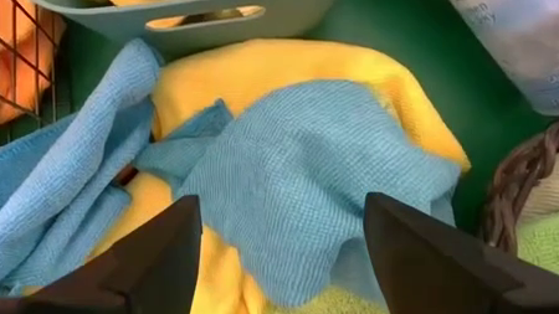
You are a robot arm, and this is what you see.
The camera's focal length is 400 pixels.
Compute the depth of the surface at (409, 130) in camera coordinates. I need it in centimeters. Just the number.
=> 26.0
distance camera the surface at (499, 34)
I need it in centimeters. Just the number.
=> 23.7
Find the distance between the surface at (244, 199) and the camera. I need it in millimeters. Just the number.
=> 180
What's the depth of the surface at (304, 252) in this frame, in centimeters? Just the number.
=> 16.6
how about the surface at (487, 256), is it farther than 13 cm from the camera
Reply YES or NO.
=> NO
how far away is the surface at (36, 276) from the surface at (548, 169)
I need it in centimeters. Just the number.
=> 24.1
